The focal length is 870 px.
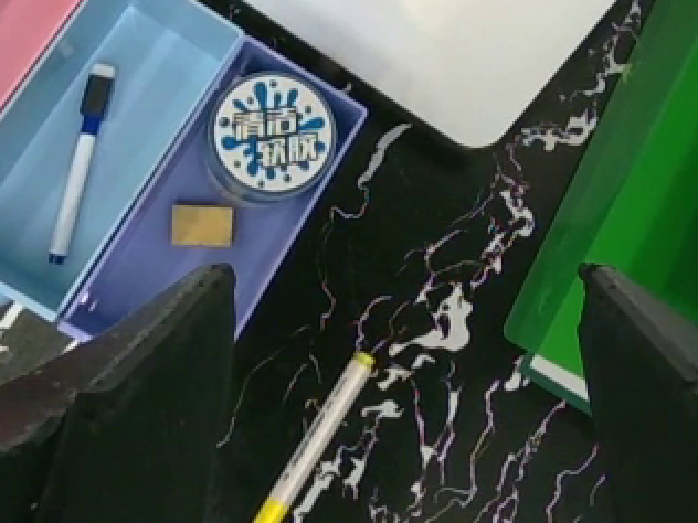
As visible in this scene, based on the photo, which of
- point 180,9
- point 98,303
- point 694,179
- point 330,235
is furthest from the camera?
point 694,179

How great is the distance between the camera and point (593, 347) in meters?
0.14

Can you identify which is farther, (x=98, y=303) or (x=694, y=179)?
(x=694, y=179)

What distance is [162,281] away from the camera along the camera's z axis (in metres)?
0.49

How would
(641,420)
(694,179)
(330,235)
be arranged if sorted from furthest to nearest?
1. (694,179)
2. (330,235)
3. (641,420)

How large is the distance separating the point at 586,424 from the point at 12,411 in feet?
1.58

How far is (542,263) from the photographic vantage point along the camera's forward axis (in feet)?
1.73

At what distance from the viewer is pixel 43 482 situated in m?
0.08

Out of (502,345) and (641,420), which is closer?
(641,420)

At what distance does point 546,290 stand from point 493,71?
14.3 cm

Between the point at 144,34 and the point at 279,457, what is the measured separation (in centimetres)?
25.0

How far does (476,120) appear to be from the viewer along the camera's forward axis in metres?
0.49

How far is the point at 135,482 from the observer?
0.10 m

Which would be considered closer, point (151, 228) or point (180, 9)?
point (180, 9)

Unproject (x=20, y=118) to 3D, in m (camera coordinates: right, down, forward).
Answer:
(-0.163, -0.072, 0.437)

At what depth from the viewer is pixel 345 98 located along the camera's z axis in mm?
439

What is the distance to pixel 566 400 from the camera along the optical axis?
1.729 ft

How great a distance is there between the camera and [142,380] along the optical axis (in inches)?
4.13

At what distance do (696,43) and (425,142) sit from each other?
0.20 meters

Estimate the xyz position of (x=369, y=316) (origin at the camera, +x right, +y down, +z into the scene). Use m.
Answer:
(0.013, 0.031, 0.511)

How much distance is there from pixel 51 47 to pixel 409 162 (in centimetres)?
21.1

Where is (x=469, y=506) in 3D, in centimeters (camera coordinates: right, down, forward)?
(7.1, 14.1, 51.5)

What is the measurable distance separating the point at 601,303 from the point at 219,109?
0.32m
